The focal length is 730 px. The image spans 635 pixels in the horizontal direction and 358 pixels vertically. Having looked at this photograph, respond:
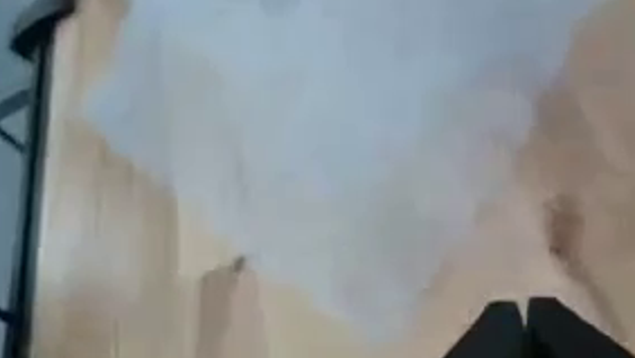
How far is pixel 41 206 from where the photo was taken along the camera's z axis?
0.476 meters

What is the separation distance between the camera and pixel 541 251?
0.923 ft

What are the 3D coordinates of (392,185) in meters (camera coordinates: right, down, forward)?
(0.036, 0.003, 0.339)

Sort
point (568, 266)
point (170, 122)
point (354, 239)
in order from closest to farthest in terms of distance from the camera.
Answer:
point (568, 266) → point (354, 239) → point (170, 122)

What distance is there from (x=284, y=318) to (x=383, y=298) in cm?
4.9

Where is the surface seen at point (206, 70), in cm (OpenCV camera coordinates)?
(-6.3, -6.4, 46.0)

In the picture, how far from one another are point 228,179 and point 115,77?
149 millimetres

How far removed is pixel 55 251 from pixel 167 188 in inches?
3.07

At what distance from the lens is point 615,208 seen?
272mm

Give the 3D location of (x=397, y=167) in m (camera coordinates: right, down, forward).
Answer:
(0.038, -0.005, 0.343)

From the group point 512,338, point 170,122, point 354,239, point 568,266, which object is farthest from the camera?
point 170,122

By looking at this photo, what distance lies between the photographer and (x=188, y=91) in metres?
0.457

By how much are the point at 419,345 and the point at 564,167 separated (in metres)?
0.095

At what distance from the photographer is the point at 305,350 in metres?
0.320

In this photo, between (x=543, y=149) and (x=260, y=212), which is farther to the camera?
(x=260, y=212)

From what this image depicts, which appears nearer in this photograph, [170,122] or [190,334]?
[190,334]

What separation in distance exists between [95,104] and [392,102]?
0.725 ft

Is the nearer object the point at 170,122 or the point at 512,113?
the point at 512,113

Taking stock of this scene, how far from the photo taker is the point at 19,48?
58.9 cm

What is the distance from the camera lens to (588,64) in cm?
31.3

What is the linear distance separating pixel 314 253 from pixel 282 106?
0.320ft

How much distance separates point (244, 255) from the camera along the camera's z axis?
36.7 cm

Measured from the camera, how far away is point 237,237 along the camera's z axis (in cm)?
37.5
